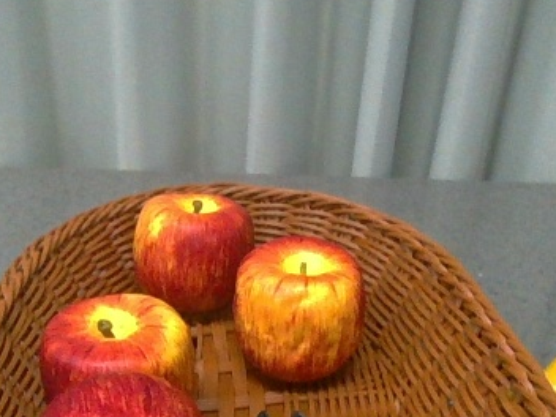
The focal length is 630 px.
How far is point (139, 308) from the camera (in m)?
0.28
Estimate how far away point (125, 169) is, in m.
0.66
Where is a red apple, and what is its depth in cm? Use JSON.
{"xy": [195, 236], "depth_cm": 34.1}
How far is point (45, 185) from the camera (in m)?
0.61
